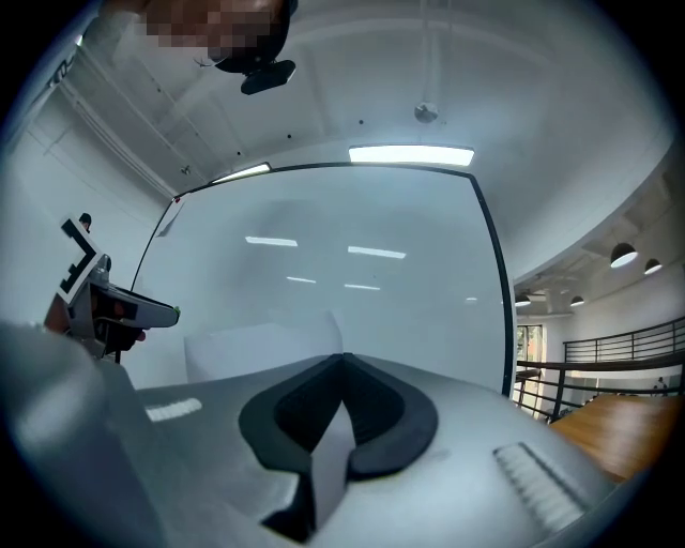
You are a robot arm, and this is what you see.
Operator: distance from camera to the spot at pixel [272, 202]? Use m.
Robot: The camera is 0.366 m from the spot at pixel [272, 202].
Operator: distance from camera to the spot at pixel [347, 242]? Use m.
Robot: The camera is 0.299 m from the spot at pixel [347, 242].
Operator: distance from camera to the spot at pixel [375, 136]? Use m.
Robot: The camera is 1.824 m from the spot at pixel [375, 136].
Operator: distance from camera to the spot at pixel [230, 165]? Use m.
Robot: The camera is 2.325 m from the spot at pixel [230, 165].
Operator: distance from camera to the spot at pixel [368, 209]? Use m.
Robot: The camera is 0.322 m from the spot at pixel [368, 209].
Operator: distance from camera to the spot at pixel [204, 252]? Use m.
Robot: The camera is 0.345 m from the spot at pixel [204, 252].
